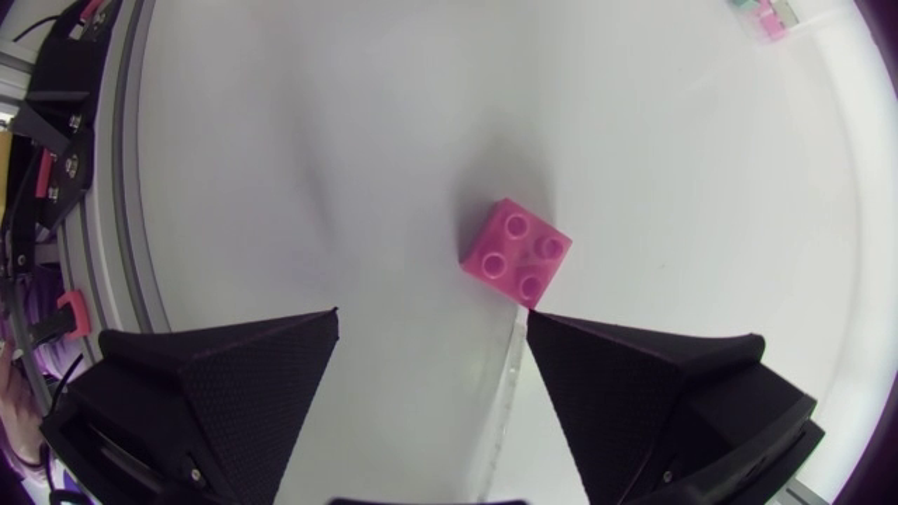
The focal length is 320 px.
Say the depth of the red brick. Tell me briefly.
Roughly 0.113 m.
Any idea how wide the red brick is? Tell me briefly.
roughly 0.032 m
